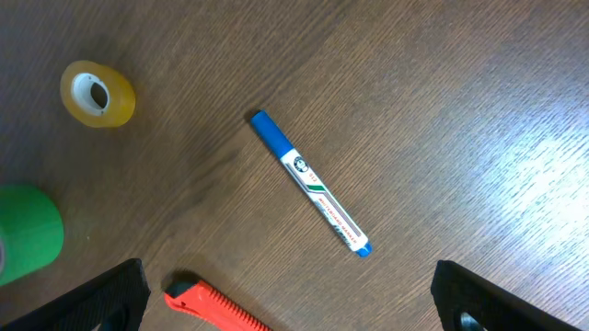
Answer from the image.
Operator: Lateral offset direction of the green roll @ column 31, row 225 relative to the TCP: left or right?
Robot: left
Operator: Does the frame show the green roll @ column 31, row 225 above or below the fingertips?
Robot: above
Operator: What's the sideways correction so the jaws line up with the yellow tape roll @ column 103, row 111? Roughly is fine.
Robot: left 159mm
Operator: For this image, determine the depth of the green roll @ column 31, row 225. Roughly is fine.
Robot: 264mm
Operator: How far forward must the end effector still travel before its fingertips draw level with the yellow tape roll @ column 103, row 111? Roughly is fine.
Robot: 171mm
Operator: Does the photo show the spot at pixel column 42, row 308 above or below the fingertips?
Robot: below
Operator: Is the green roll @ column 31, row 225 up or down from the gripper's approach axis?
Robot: down
